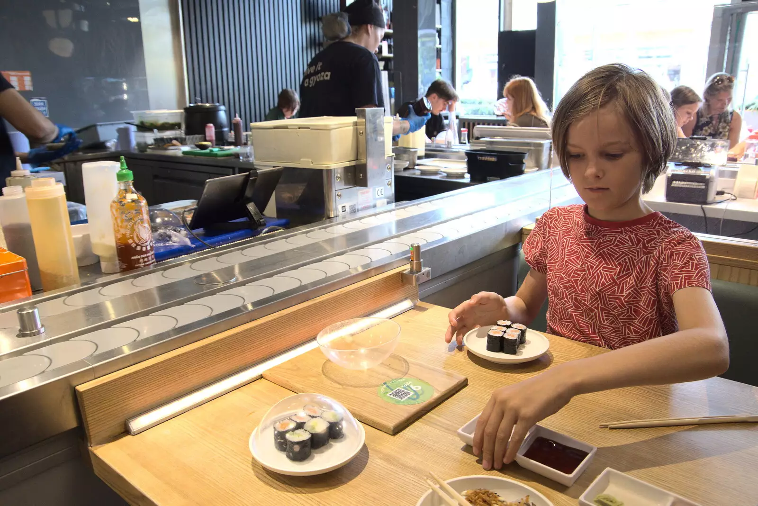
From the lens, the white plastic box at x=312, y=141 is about 1790 millimeters away.
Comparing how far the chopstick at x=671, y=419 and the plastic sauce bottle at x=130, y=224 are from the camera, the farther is the plastic sauce bottle.
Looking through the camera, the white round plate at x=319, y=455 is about 950 millimeters away.
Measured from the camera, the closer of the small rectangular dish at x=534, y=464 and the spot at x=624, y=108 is the small rectangular dish at x=534, y=464.
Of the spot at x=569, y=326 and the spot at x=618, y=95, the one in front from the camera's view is the spot at x=618, y=95.
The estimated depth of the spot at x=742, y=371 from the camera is 1595 millimeters.
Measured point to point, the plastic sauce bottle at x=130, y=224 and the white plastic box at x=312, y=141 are 578 millimeters apart.
